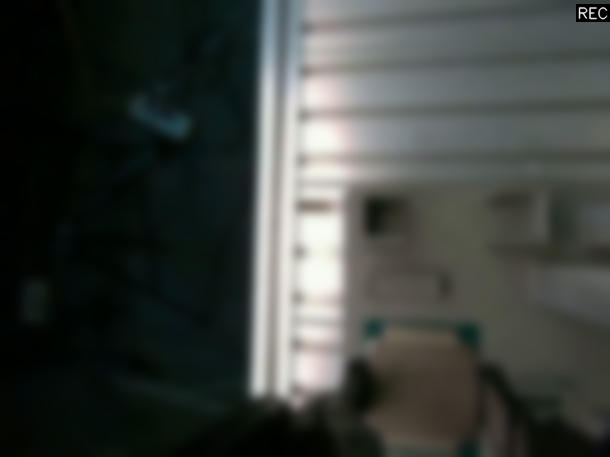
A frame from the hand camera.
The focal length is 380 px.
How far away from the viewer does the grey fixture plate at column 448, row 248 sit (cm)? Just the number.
29.4

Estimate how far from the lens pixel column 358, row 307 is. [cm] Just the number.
30.2

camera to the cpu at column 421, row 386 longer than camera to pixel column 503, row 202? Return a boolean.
false

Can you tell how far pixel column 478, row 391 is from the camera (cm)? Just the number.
14.4

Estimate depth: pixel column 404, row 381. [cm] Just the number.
14.8

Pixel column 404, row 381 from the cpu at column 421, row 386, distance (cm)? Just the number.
0.7

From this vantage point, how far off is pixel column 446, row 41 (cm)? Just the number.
30.7

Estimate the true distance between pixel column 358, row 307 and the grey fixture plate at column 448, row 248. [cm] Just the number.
8.4

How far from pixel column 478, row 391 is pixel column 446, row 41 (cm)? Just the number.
27.7

